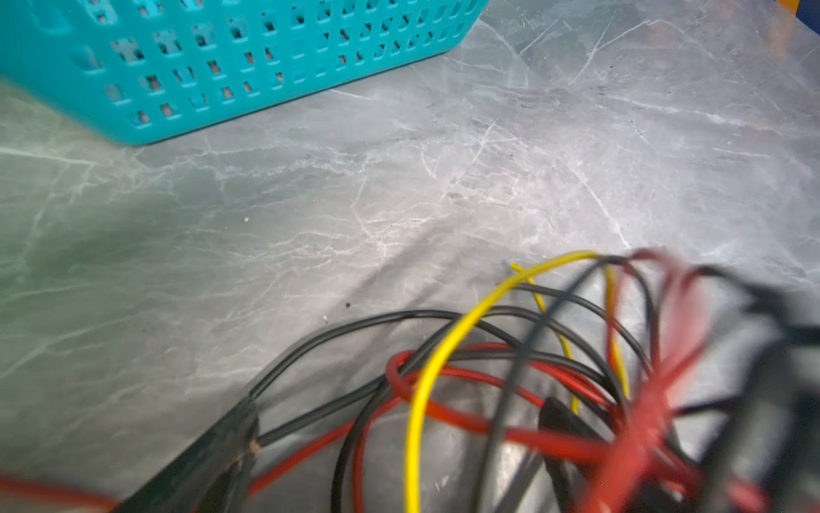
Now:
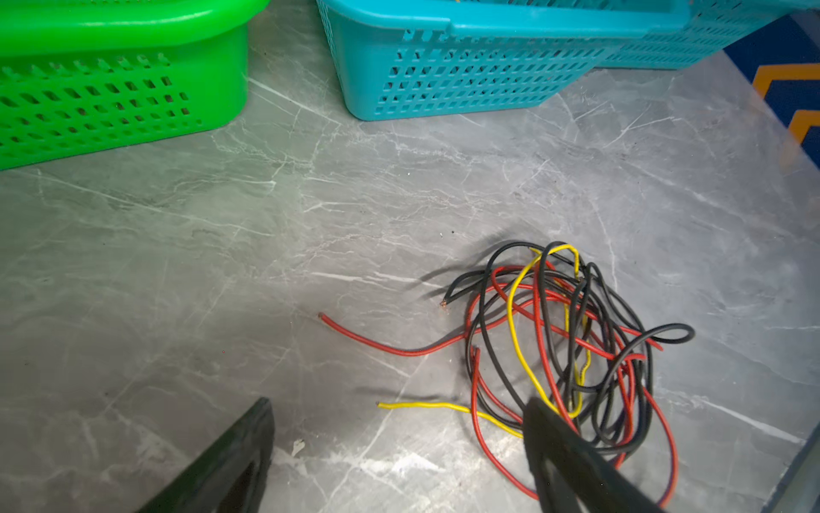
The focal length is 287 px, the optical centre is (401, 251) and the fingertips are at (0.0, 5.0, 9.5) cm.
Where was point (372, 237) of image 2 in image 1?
[174, 378]
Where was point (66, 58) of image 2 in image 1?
out of view
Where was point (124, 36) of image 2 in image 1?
out of view
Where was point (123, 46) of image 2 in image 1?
out of view
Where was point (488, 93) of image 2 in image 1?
[364, 45]
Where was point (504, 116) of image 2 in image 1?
[409, 74]
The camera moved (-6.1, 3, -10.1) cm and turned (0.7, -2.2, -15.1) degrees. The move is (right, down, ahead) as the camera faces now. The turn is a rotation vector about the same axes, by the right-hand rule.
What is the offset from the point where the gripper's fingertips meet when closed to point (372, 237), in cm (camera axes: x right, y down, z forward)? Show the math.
Match in image 1: (174, 378)
Lens distortion: small
With the camera's turn undone = (174, 378) rotated by (-0.7, 2.2, 15.1) degrees = (166, 318)
Shift in x = 166 - 372 = -206 px
Pixels from centre = 166 - 401 = -235 px
Depth = (focal length * move right - pixels from centre * move ahead) / shift = (287 * (-6.1) - (-235) * (-10.1)) / (-206) = (-1750.7 - 2373.5) / (-206) = -4124.2 / (-206) = 20.0 cm
Right of the camera = (x - centre x) * depth / focal length = (372 - 401) * 20.0 / 287 = -2.0 cm
Down from the camera = (y - centre y) * depth / focal length = (237 - 251) * 20.0 / 287 = -1.0 cm
Offset = (right, down, depth) - fingertips = (-2.0, -1.0, 20.0) - (0.0, 5.0, 9.5) = (-2.0, -6.0, 10.5) cm
If I closed now, would that point be between the fingertips? no
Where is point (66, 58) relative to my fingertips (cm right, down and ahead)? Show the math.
Match in image 1: out of view, so can't triangulate
Depth by eye: about 11.4 cm
Right of the camera: about -13.3 cm
Down from the camera: about -7.2 cm
Offset = (right, down, depth) - fingertips = (-13.3, -7.2, 11.4) - (0.0, 5.0, 9.5) = (-13.3, -12.2, 1.9) cm
If I closed now, would that point be between the fingertips? no
